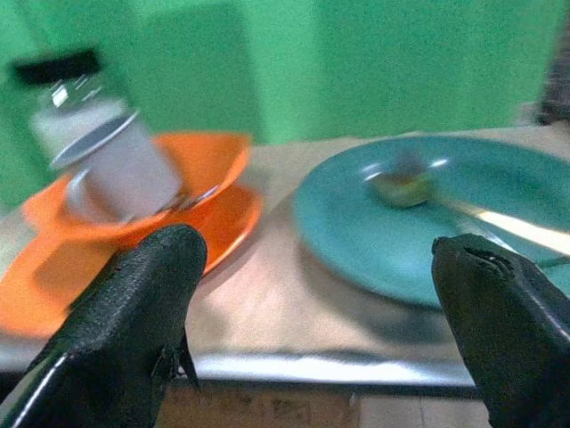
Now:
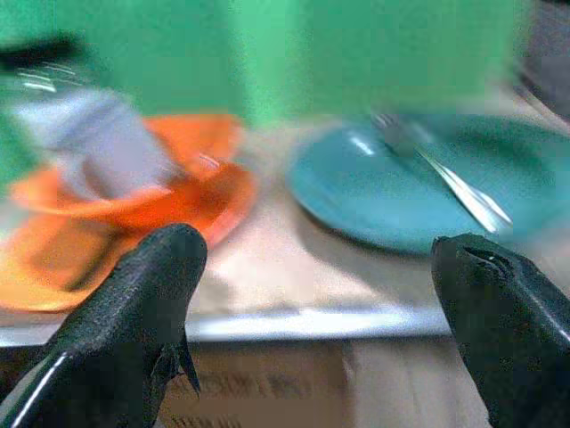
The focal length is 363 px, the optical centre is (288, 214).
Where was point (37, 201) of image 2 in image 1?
[44, 219]
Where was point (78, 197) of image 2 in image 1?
[85, 217]
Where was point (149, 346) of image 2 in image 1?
on the gripper
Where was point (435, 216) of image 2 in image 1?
hidden
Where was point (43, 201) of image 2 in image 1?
[49, 219]
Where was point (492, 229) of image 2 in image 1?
hidden
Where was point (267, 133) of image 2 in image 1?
[280, 153]
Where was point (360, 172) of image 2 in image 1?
[368, 203]
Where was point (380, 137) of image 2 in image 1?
[393, 167]
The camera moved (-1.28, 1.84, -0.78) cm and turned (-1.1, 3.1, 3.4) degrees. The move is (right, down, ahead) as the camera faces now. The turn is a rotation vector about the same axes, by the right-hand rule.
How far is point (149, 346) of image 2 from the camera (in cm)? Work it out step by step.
In image 1: it moves with the camera, so can't triangulate
Depth ≈ 6.8 cm
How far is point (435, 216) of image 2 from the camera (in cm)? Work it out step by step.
In image 1: hidden, so can't triangulate
Depth ≈ 27.0 cm
